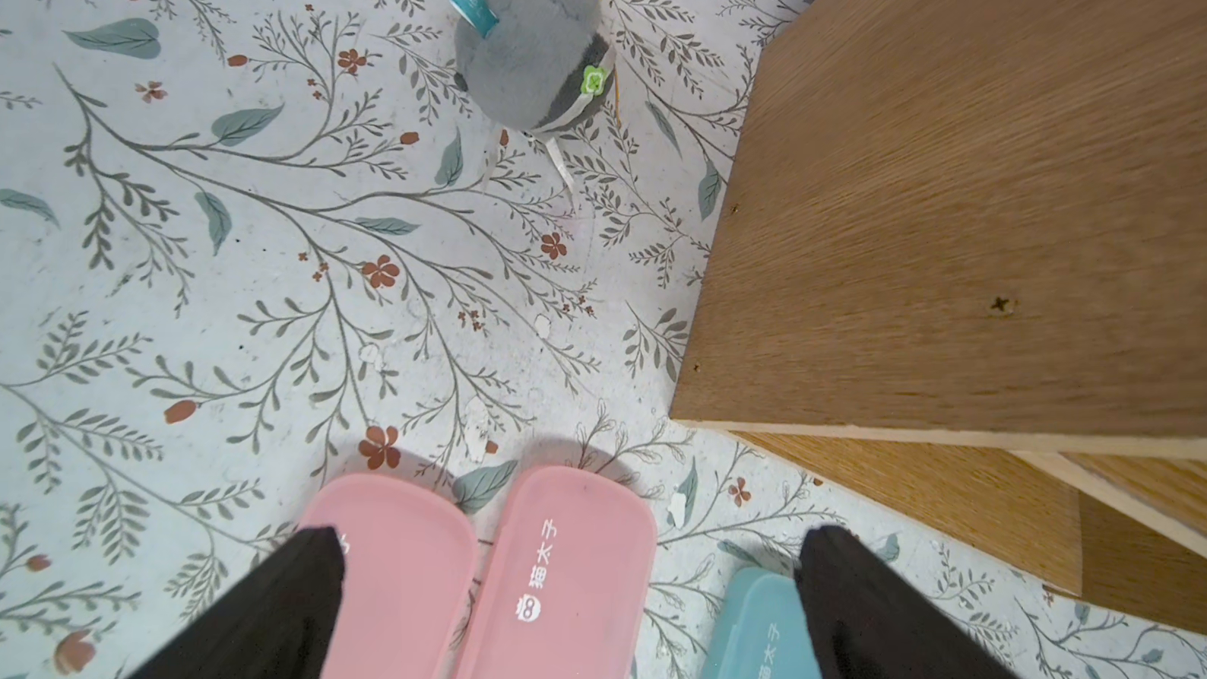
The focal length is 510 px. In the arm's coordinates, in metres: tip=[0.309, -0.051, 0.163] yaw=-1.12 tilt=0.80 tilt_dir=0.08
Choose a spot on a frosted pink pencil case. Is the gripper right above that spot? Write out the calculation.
Frosted pink pencil case: at (566, 584)
Going straight down, the gripper lands at: (466, 469)
Offset right in the picture ≈ 0.043 m
Offset up in the picture ≈ -0.044 m
Picture right, in the arm's axes = (cos(yaw), sin(yaw)) = (cos(-1.12), sin(-1.12)) = (0.436, -0.900)
Picture up, in the arm's axes = (-sin(yaw), cos(yaw)) = (0.900, 0.436)
Move = offset right × picture right + offset up × picture up = 0.043 × (0.436, -0.900) + (-0.044) × (0.900, 0.436) = (-0.021, -0.058) m
New position = tip + move = (0.309, -0.051) + (-0.021, -0.058) = (0.288, -0.109) m
Distance to move = √((-0.021)² + (-0.058)²) = 0.062 m
Lined up (within 0.02 m)? 0.062 ≥ 0.02, so no
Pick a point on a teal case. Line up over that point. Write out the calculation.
Teal case: at (764, 676)
Going straight down, the gripper lands at: (466, 469)
Offset right in the picture ≈ 0.148 m
Offset up in the picture ≈ -0.094 m
Picture right, in the arm's axes = (cos(yaw), sin(yaw)) = (cos(-1.12), sin(-1.12)) = (0.436, -0.900)
Picture up, in the arm's axes = (-sin(yaw), cos(yaw)) = (0.900, 0.436)
Move = offset right × picture right + offset up × picture up = 0.148 × (0.436, -0.900) + (-0.094) × (0.900, 0.436) = (-0.020, -0.174) m
New position = tip + move = (0.309, -0.051) + (-0.020, -0.174) = (0.289, -0.225) m
Distance to move = √((-0.020)² + (-0.174)²) = 0.175 m
Lined up to begin with (within 0.02 m)? 0.175 ≥ 0.02, so no
